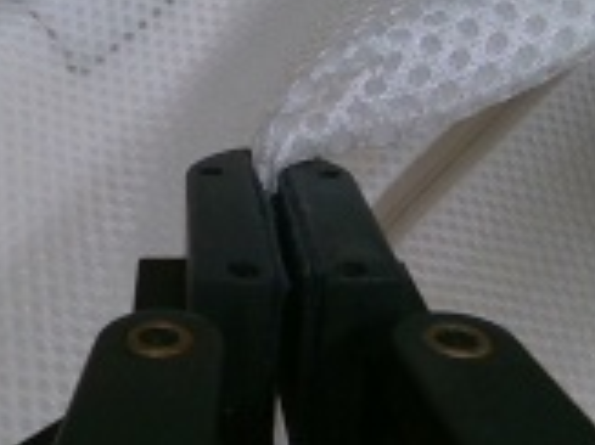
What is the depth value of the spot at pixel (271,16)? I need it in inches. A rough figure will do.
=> It's 9 inches away.
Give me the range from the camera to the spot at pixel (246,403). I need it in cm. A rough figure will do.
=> Looks like 9 centimetres.
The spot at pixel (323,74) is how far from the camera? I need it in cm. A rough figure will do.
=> About 12 centimetres from the camera.
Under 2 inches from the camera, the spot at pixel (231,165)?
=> no
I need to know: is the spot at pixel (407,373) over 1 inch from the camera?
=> yes
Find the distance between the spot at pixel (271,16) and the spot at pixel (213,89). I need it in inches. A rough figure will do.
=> Estimated: 1 inch.
